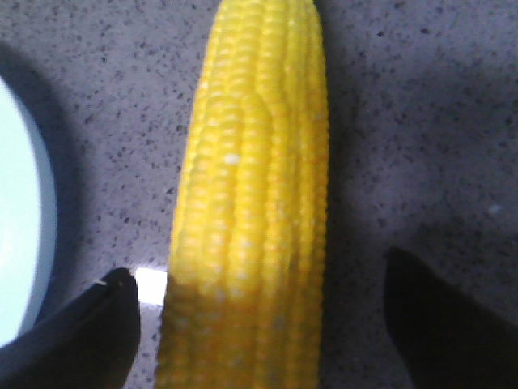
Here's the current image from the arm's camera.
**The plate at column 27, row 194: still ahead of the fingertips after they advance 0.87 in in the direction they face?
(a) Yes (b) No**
a

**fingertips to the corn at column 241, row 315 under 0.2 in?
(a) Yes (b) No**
b

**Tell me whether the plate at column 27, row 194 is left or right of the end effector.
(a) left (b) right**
a

